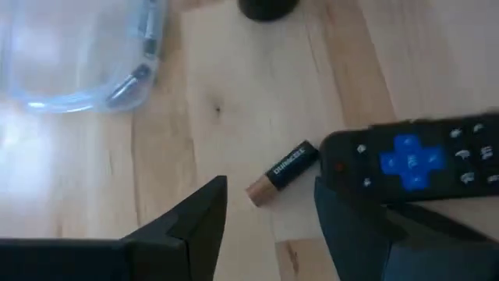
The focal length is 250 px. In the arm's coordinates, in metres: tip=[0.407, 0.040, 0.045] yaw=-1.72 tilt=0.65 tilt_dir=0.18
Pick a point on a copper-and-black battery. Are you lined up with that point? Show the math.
Copper-and-black battery: at (282, 172)
Where the gripper would land if lowered vertically: (283, 191)
Gap right in the image: about 0.000 m
Gap up in the image: about 0.010 m
Image right, in the arm's axes = (cos(yaw), sin(yaw)) = (cos(-1.72), sin(-1.72)) = (-0.149, -0.989)
Image up, in the arm's axes = (-sin(yaw), cos(yaw)) = (0.989, -0.149)
Move = gap right * image right + gap up * image up = 0.000 * (-0.149, -0.989) + 0.010 * (0.989, -0.149) = (0.010, -0.001) m
Target = tip + move = (0.407, 0.040) + (0.010, -0.001) = (0.417, 0.039) m
Length of the move = sqrt(0.010^2 + (-0.001)^2) = 0.010 m
Lined up (within 0.02 m)? 0.010 < 0.02, so yes
